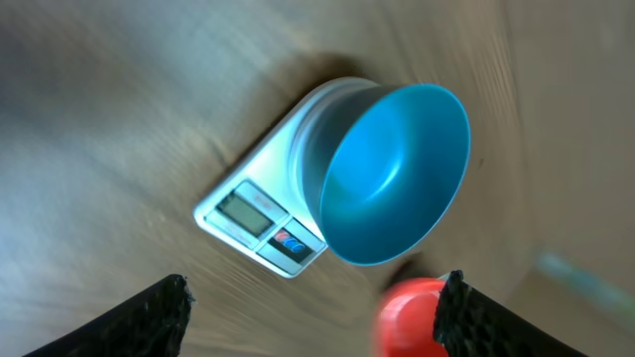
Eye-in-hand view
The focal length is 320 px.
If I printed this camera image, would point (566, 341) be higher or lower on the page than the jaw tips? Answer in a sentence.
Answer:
In the camera image, point (566, 341) appears lower than the jaw tips.
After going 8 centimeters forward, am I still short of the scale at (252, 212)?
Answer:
Yes
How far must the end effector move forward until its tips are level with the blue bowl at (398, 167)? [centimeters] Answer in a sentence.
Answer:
Depth-wise, along the approach, the blue bowl at (398, 167) lies in front of the fingers by 25.1 centimeters.
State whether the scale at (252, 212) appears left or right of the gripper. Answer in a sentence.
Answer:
In this image, the scale at (252, 212) sits on the gripper's left.
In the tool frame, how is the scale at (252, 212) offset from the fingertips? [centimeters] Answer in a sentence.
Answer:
The TCP reaches the scale at (252, 212) after a tool-frame translation of 6.3 centimeters left, 9.1 centimeters down and 19.0 centimeters forward.
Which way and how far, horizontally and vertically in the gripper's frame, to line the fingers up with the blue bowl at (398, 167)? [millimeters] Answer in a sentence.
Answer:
The sideways and vertical offset from the gripper's axis to the blue bowl at (398, 167) is 87 millimeters right and 70 millimeters down.
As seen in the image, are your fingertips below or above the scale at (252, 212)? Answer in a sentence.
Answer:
The fingertips appear below the scale at (252, 212) in the image.
